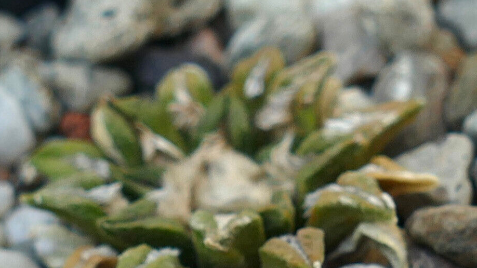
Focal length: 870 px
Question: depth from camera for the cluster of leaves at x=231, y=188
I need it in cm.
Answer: approximately 9.2 centimetres

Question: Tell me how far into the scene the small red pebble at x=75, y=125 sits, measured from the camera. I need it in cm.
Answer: approximately 11.1 centimetres

